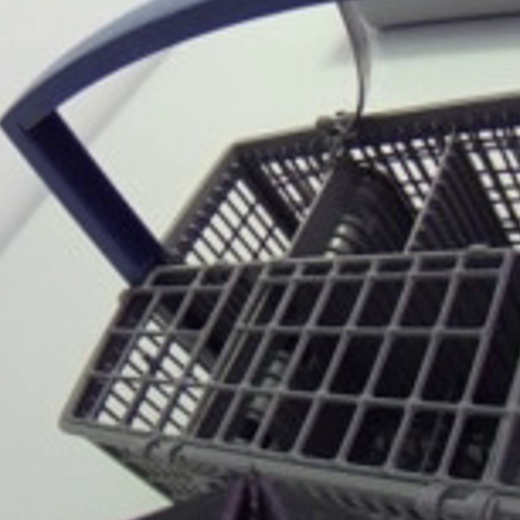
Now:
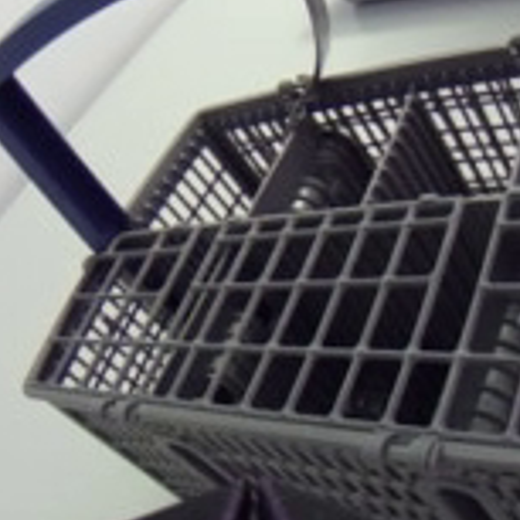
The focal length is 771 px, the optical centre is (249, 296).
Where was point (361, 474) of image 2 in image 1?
[407, 519]
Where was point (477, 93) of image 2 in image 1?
[518, 136]
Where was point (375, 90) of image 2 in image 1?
[416, 129]
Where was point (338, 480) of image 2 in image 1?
[386, 518]
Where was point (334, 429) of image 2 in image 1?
[388, 481]
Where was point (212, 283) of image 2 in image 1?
[254, 325]
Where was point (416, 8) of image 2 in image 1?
[444, 36]
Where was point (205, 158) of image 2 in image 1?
[239, 190]
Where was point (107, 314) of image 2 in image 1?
[145, 351]
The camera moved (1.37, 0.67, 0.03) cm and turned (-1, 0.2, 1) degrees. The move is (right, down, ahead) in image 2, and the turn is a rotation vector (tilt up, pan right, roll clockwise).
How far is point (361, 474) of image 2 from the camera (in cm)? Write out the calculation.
Same point in image 1: (407, 519)
Lens distortion: too large to triangulate
Estimated depth ≈ 18.7 cm
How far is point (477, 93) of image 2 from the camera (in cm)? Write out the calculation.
Same point in image 1: (518, 136)
Lens distortion: too large to triangulate
Estimated depth ≈ 25.8 cm
